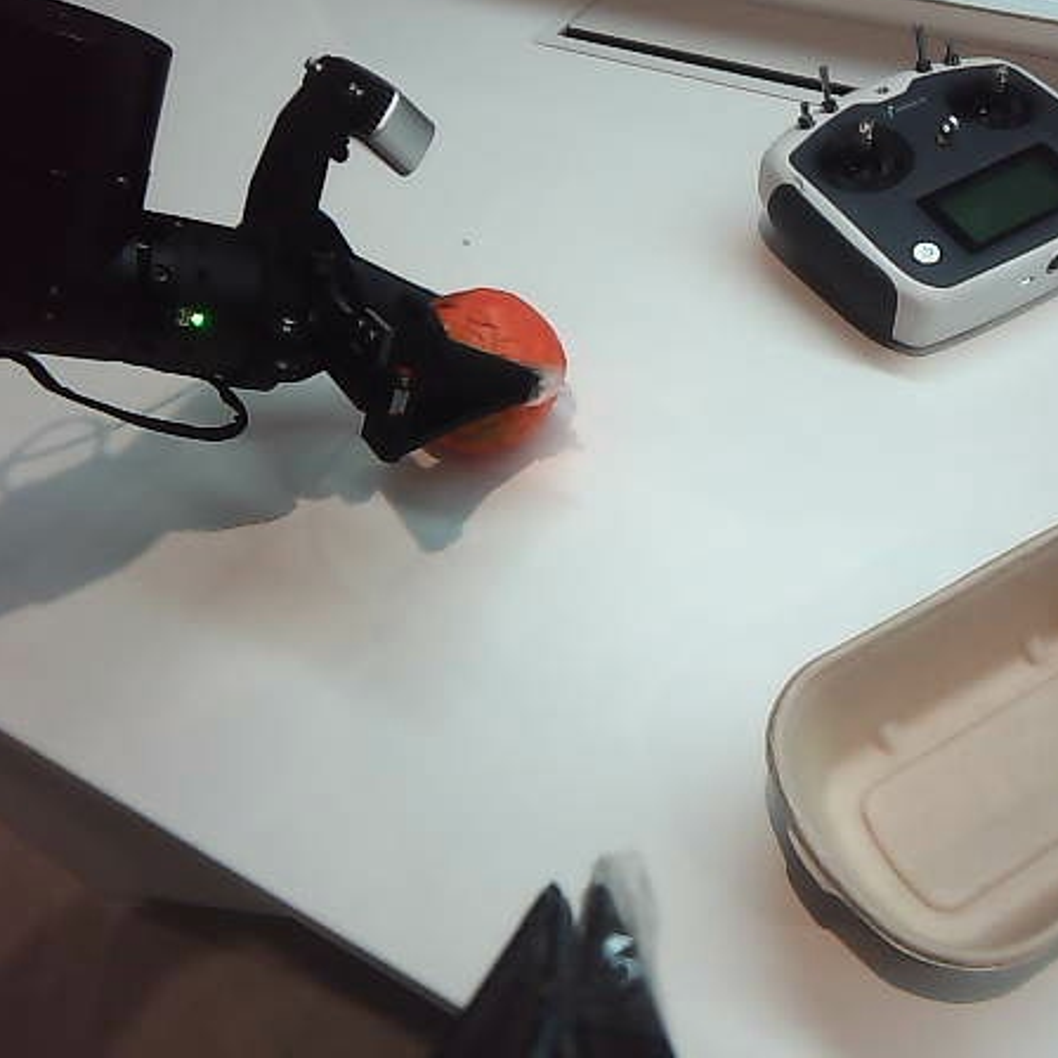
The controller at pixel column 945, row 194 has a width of 15.8 cm.
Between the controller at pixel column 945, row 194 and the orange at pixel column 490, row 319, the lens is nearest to the orange.
